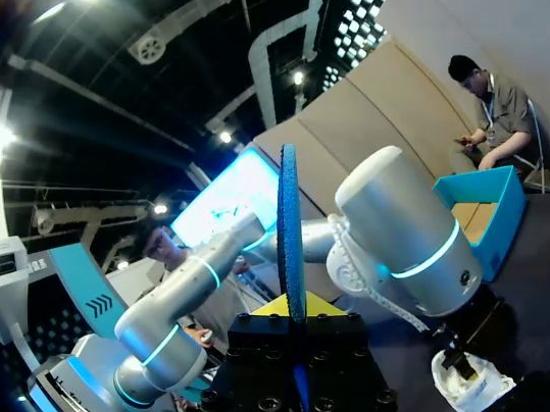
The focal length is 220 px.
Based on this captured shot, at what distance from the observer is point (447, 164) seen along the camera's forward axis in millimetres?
1953

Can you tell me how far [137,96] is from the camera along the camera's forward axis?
331.7cm

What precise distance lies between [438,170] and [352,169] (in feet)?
3.69

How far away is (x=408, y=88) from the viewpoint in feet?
6.13

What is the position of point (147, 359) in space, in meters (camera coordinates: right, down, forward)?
(-0.234, 0.259, 0.253)

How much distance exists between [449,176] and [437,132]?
1.96 metres

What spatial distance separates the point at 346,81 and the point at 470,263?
2.59 meters

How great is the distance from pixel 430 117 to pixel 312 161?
154.5 centimetres

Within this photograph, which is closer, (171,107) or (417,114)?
(417,114)

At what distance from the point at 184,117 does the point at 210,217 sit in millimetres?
4186

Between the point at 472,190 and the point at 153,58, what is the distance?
183.75 inches

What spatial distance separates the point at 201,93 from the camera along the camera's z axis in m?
4.47

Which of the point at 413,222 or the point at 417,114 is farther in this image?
the point at 417,114

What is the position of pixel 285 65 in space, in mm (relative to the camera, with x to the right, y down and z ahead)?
(171, -3848, 4993)

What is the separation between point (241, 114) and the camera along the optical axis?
6006 millimetres

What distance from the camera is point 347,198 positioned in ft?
0.65

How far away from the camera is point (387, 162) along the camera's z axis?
17.3 cm

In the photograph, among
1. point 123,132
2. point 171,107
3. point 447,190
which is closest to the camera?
point 447,190

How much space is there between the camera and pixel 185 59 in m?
3.33

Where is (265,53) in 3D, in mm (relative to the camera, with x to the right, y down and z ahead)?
(-331, -3678, 4247)

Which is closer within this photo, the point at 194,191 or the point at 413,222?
the point at 413,222

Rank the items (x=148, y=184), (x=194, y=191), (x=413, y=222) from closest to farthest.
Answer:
1. (x=413, y=222)
2. (x=148, y=184)
3. (x=194, y=191)

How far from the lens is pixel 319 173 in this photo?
208.8 cm
